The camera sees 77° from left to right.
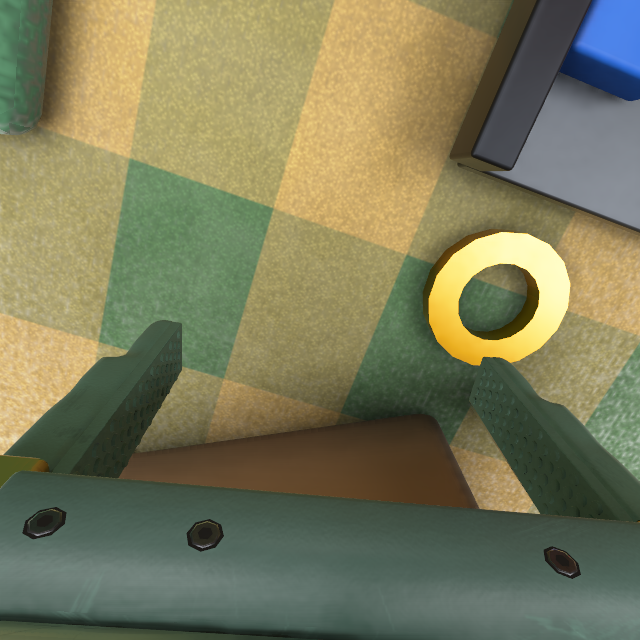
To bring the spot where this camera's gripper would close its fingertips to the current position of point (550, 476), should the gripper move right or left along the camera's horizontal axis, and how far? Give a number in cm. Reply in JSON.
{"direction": "right", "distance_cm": 5.6}

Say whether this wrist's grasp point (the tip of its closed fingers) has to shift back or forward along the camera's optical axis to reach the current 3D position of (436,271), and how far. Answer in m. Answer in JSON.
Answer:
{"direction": "forward", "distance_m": 0.074}

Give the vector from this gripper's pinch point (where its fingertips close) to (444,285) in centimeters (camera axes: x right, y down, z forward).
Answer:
(6.5, -3.5, 7.3)

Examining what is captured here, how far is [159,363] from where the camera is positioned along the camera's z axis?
12.4 cm

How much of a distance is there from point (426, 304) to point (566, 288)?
77 millimetres

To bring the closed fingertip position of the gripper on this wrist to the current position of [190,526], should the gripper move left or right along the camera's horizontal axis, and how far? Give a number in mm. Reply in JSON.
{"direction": "left", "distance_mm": 22}

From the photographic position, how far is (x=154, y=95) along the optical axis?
0.20 m

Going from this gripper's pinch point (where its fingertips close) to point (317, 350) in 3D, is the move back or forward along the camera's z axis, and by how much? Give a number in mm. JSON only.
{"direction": "forward", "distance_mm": 102}

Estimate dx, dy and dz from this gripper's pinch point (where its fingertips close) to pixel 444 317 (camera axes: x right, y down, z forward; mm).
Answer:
(67, -18, 79)

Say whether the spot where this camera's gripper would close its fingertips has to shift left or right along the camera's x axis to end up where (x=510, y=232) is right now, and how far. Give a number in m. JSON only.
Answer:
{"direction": "right", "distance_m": 0.097}

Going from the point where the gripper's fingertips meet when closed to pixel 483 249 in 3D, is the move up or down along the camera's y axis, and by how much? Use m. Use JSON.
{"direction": "up", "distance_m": 0.054}

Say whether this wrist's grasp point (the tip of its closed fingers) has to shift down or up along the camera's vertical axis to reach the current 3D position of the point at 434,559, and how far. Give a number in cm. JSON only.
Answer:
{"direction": "down", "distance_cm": 1.7}

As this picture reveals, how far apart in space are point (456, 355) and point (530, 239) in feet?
0.25

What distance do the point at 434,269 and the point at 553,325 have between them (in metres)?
0.08

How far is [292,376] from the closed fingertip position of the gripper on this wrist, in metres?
0.11

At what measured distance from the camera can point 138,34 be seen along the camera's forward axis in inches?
7.70

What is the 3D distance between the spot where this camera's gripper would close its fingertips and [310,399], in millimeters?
120

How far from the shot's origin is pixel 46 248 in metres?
0.23

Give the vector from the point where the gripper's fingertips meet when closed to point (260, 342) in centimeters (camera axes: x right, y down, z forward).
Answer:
(-4.2, -0.2, 9.9)

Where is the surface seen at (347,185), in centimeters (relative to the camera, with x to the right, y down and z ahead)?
(1.5, -7.3, 22.0)
